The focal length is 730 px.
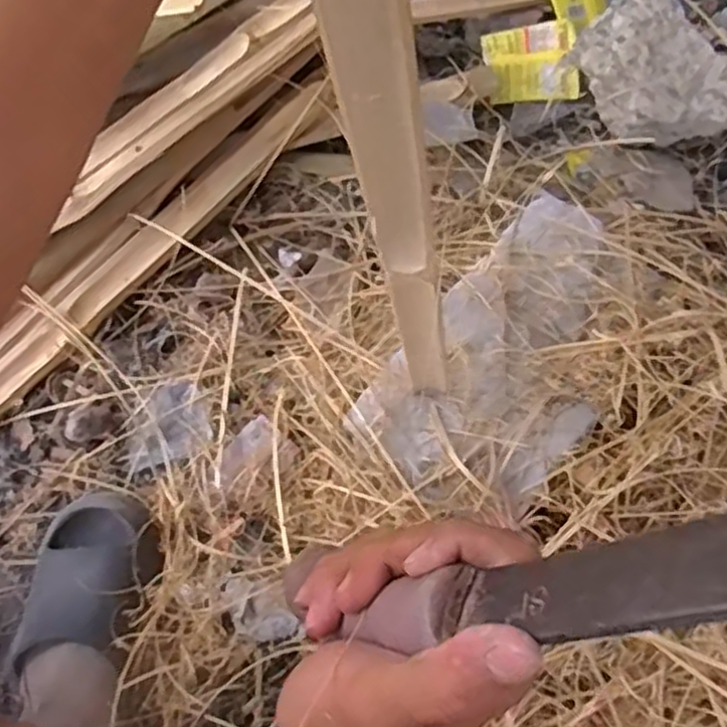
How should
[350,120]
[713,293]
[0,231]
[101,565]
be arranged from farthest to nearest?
[713,293], [101,565], [350,120], [0,231]

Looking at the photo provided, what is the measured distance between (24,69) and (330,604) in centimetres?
20.7

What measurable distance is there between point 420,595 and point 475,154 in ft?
2.53

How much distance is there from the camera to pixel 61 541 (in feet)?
2.31

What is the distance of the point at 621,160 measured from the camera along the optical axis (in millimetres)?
928

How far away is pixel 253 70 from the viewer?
0.83 m

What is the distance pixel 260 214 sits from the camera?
2.936 feet

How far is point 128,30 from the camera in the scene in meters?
0.25

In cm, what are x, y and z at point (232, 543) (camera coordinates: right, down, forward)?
(-12.6, 17.4, 69.8)

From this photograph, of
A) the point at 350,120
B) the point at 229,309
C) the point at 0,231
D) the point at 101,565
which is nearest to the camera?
the point at 0,231

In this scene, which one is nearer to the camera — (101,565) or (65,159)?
(65,159)

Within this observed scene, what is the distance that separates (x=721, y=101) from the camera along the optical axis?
2.951ft

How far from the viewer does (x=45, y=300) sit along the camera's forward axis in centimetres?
78.4

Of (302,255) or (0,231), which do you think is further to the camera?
(302,255)

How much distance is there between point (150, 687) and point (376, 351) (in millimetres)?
385

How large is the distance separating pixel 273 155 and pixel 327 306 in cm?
19.2

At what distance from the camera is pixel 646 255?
0.78 metres

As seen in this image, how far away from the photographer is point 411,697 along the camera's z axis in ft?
0.73

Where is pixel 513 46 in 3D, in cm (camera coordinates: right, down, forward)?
(19.5, -40.9, 97.4)

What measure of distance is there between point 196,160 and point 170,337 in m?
0.21

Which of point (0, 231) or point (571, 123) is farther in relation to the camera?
point (571, 123)

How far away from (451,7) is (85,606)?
85.3 cm

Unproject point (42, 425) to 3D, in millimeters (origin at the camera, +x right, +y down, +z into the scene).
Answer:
(-332, 66, 762)
